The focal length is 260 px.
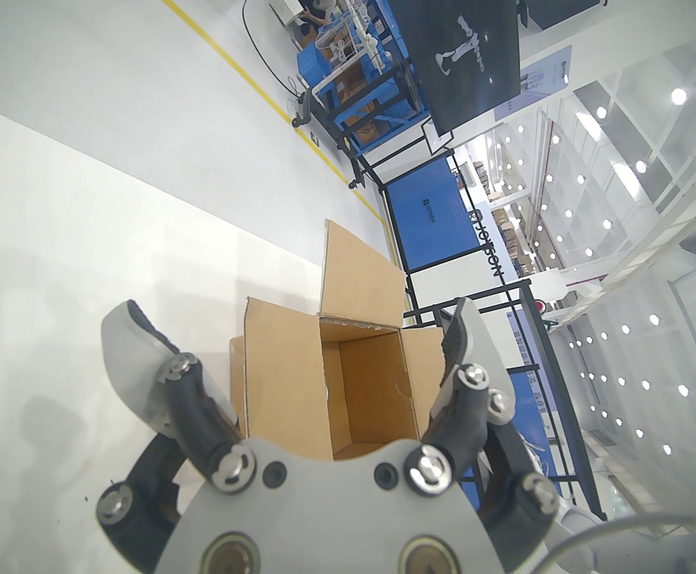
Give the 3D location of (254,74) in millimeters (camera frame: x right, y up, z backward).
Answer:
(-585, 1613, -1859)

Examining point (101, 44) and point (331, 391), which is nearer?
point (331, 391)

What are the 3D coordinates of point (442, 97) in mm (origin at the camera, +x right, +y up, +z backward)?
(987, 1744, -2248)

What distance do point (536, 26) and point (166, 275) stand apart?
4.097 metres

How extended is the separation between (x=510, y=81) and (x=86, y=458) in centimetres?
331.1

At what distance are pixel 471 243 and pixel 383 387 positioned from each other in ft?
10.202

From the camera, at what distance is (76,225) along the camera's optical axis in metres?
0.251

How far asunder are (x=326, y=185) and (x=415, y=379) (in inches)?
84.52

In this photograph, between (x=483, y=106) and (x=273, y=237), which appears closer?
(x=273, y=237)

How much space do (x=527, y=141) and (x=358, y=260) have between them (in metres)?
5.432

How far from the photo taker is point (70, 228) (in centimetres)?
24.6

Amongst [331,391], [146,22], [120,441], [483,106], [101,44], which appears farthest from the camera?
[483,106]

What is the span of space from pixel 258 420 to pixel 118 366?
0.124 meters

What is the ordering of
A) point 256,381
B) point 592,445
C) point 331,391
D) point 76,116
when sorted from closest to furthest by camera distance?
point 256,381 < point 331,391 < point 76,116 < point 592,445

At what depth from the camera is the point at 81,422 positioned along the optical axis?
8.52 inches

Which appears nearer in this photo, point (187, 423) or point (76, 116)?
point (187, 423)

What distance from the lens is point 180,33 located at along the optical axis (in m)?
1.315

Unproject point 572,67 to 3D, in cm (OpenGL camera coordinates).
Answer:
(258.7, 241.9, -248.1)

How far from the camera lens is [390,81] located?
7.500ft

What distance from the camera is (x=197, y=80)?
1339 millimetres

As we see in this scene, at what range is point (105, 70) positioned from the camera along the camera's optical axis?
0.900m

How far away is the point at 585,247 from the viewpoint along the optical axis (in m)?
4.365

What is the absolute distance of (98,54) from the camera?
34.93 inches
